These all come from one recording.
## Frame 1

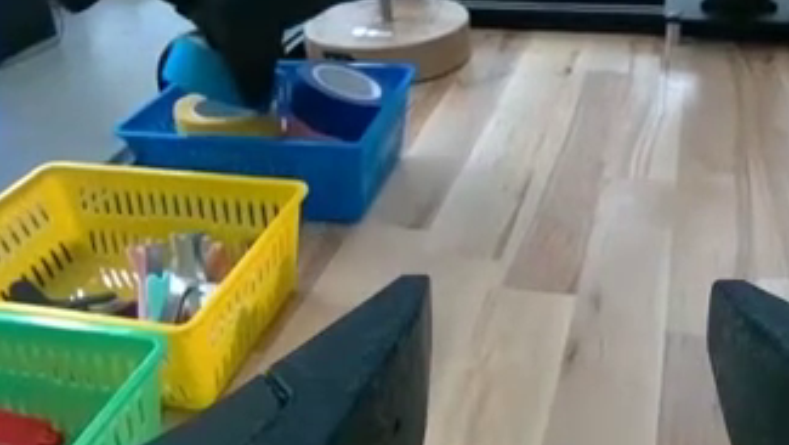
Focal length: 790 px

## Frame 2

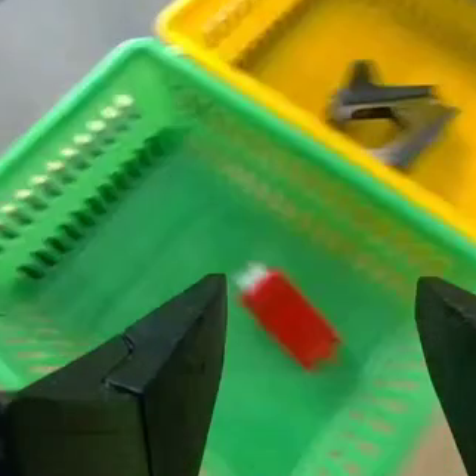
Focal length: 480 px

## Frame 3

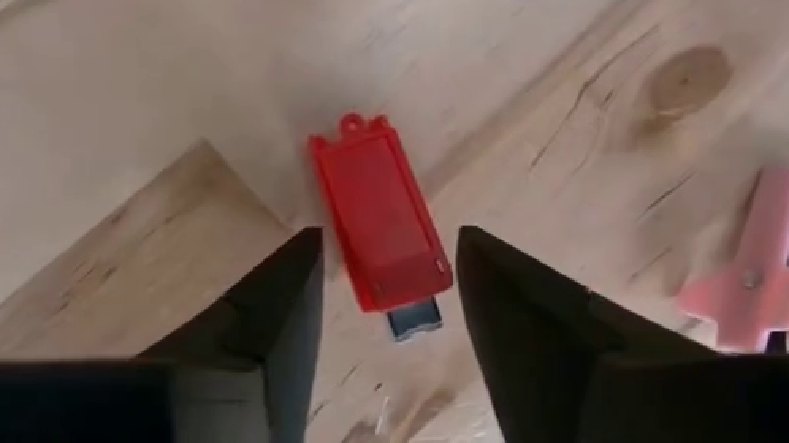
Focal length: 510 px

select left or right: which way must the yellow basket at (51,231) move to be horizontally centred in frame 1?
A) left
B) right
B
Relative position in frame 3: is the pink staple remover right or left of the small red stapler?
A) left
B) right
B
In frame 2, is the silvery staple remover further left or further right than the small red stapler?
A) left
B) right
B
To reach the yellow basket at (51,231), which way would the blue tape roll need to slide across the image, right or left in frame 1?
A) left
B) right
A
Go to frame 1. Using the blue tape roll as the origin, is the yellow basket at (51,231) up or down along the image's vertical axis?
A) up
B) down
B
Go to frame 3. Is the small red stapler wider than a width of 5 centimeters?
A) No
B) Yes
A
